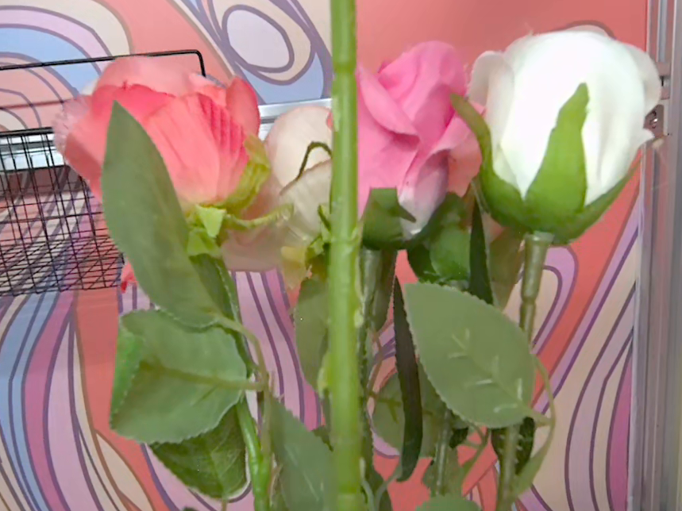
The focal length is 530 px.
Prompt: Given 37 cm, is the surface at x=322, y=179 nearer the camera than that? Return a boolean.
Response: True

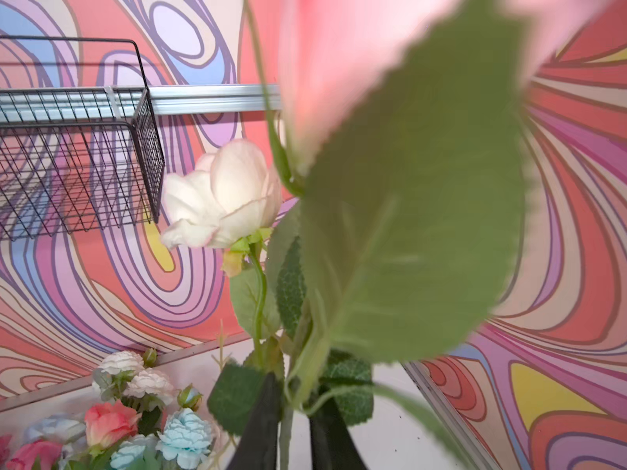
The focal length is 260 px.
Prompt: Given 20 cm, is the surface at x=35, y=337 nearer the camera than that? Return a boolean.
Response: False

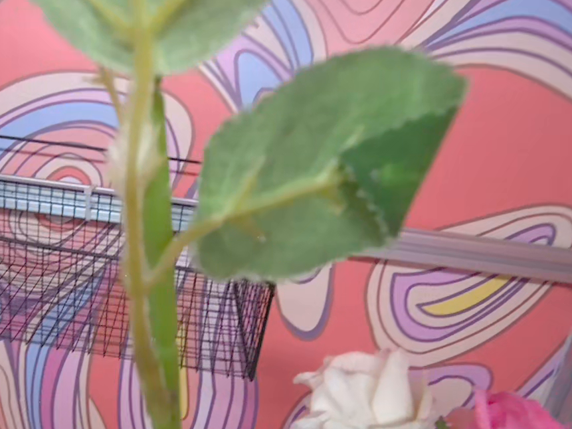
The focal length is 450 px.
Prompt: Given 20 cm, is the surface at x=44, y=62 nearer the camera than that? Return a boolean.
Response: False

